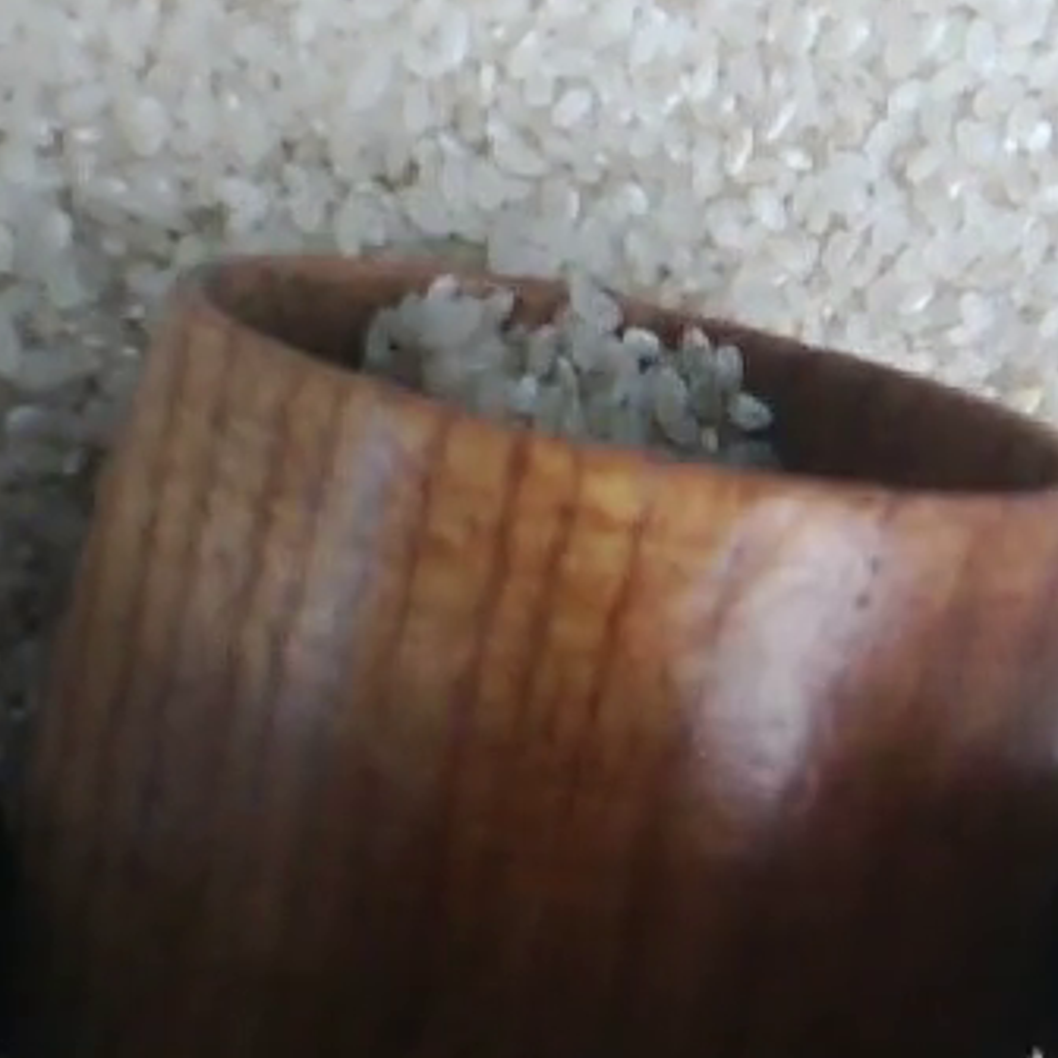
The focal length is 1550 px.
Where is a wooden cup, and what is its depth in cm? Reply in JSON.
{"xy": [543, 832], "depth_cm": 7.9}
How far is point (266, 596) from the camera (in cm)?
8.3
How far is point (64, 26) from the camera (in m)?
0.13
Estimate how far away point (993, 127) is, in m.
0.16
